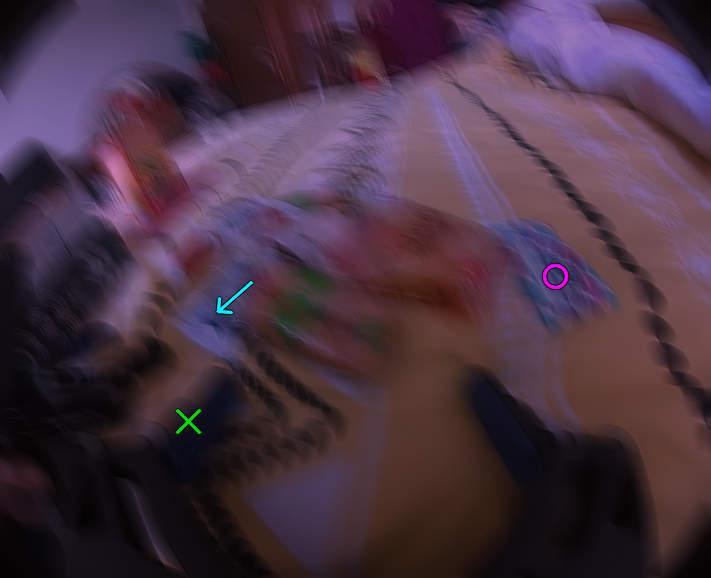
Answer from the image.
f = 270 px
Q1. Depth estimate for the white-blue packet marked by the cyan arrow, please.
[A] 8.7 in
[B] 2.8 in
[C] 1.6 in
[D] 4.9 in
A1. D

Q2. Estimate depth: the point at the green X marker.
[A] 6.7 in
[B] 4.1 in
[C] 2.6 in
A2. C

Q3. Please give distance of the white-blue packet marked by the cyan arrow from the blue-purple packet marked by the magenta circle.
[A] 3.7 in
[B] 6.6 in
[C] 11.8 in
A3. B

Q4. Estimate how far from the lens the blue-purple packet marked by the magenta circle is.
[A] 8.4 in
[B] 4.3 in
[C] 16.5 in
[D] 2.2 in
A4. B

